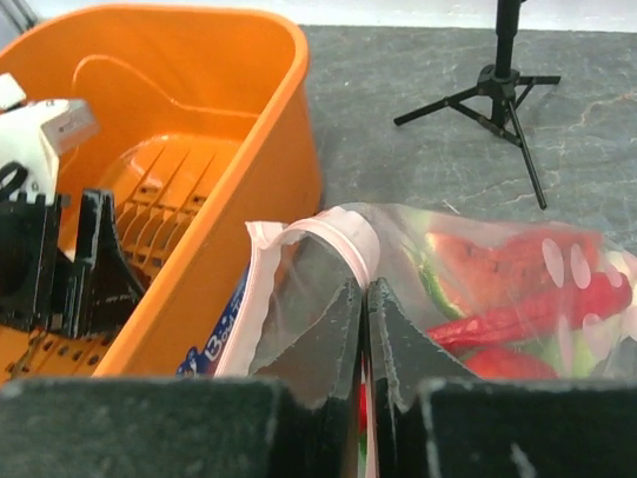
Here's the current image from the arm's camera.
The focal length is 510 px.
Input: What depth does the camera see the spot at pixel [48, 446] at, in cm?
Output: 3
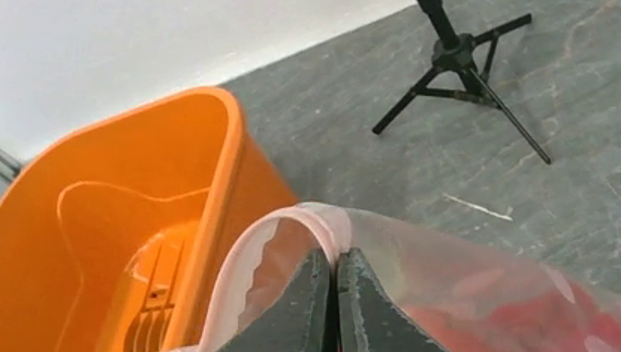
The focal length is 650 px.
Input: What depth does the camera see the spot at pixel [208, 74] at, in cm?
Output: 89
